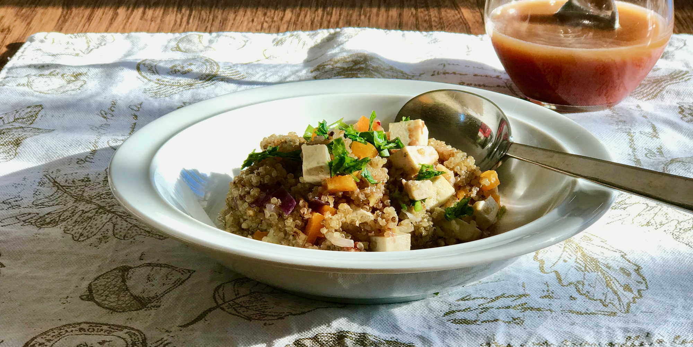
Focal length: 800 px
measured depth of the white tofu cube located at column 413, row 157: 0.39 metres.
depth of the quinoa salad located at column 361, row 191: 0.37 metres.
camera range to pixel column 406, row 166: 0.39 metres.
which nearer pixel column 49, row 211 or pixel column 593, row 118: Pixel column 49, row 211.
dist pixel column 49, row 211 to the quinoa salad located at column 361, row 191: 0.17 metres.
depth of pixel column 332, row 112: 0.46 metres.
